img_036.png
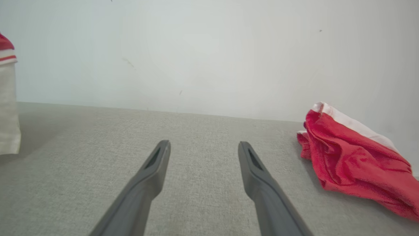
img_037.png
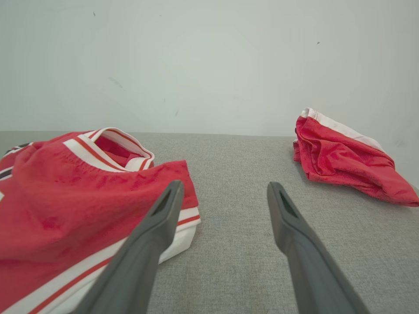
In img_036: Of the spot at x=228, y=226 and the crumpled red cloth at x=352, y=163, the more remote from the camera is the crumpled red cloth at x=352, y=163.
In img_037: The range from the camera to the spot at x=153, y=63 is 588 mm.
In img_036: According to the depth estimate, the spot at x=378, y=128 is 592 mm from the camera.
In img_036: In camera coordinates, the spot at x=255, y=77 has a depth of 535 mm.
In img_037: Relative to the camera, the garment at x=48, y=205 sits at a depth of 142 mm.
